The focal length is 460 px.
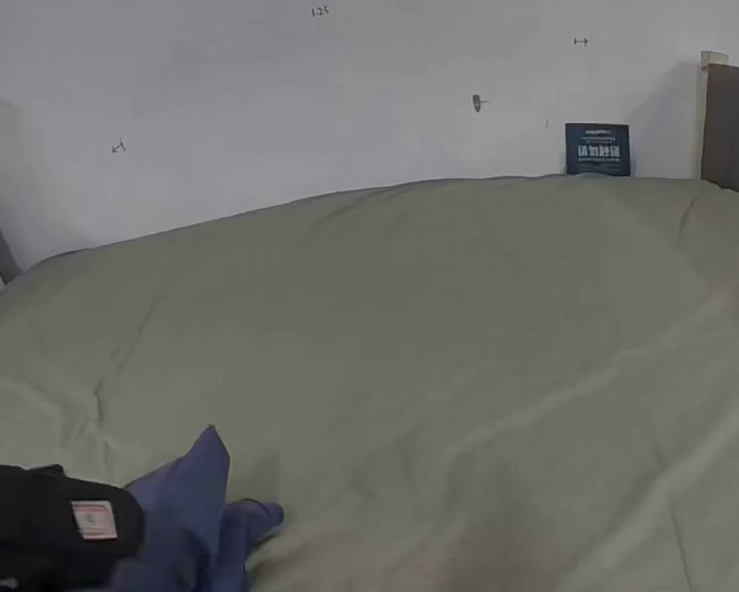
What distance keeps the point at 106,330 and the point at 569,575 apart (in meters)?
0.73

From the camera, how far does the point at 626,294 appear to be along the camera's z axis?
1.670ft

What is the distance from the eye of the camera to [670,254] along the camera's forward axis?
583 mm

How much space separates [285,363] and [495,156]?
0.87 meters

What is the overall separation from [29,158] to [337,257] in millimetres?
1210

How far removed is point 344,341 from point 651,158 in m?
1.04

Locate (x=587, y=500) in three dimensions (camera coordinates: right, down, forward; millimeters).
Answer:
(163, 144, 287)

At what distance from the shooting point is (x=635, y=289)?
0.51 m

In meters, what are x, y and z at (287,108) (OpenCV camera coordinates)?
(-0.206, -0.485, 1.111)

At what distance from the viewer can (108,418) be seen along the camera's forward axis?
1.513 feet

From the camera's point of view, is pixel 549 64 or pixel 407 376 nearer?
pixel 407 376

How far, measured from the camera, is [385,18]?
99.3 centimetres

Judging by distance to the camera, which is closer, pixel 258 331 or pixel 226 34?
pixel 258 331

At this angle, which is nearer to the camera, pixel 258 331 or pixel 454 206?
pixel 258 331

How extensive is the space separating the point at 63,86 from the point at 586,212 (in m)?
1.40

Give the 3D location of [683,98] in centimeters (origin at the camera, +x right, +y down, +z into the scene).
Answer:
(79.7, -56.8, 96.5)

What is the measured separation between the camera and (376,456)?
1.179 feet

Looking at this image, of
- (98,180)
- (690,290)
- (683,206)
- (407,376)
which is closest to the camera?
(407,376)

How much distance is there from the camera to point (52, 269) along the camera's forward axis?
1155 millimetres

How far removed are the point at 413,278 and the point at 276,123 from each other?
0.72m

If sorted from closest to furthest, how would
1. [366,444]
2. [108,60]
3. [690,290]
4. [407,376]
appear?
1. [366,444]
2. [407,376]
3. [690,290]
4. [108,60]

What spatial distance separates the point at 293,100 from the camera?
3.618 feet

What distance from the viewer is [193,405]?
45.7cm
